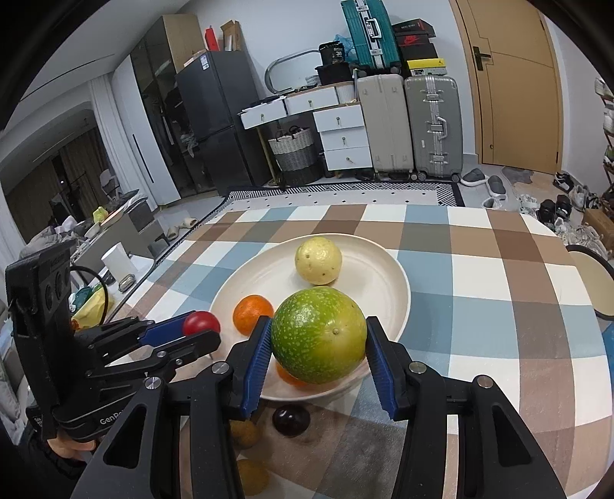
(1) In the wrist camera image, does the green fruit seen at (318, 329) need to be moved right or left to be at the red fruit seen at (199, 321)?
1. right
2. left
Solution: 2. left
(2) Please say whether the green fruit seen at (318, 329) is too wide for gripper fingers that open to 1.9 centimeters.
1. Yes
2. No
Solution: 1. Yes
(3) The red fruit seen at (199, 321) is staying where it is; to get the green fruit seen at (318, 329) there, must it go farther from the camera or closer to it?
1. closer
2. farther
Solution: 2. farther
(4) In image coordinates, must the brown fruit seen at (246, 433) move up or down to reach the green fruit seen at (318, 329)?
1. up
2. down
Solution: 1. up
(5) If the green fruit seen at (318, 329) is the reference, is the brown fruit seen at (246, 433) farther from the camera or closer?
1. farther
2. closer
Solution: 1. farther
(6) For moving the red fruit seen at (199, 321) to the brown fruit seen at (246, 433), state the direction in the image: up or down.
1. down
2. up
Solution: 1. down
